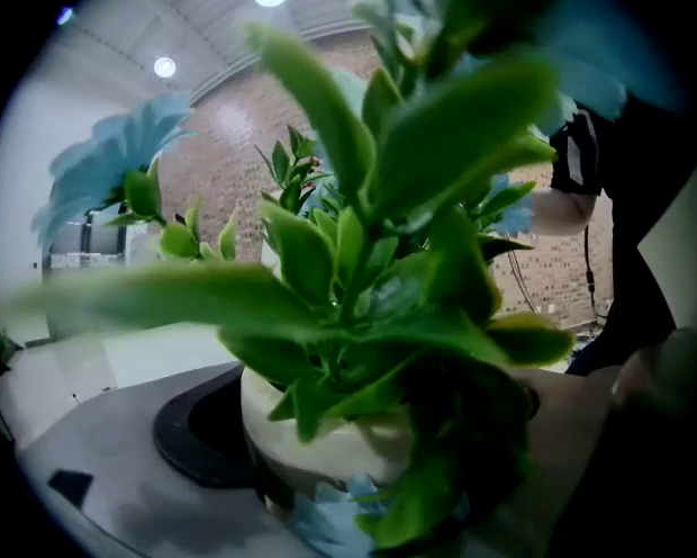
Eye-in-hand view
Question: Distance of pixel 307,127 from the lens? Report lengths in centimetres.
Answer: The depth is 168.1 centimetres.

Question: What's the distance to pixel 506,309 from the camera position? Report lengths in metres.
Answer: About 1.350 metres.

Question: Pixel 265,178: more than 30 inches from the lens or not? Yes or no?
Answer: Yes.

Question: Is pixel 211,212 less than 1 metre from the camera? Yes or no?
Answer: No.

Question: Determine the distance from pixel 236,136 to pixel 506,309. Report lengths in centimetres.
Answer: Close to 423.2 centimetres.

